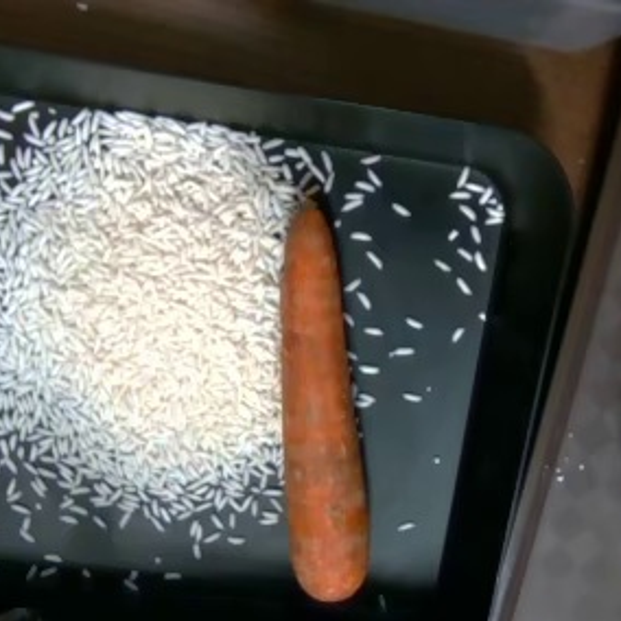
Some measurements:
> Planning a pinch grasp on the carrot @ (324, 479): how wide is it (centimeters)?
Side to side, the width of the carrot @ (324, 479) is about 2.2 centimeters.
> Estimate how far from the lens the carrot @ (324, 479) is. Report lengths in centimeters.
Seen from the camera, the carrot @ (324, 479) lies at a depth of 23.0 centimeters.
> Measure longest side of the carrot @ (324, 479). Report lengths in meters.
The estimated length of the carrot @ (324, 479) is 0.129 meters.
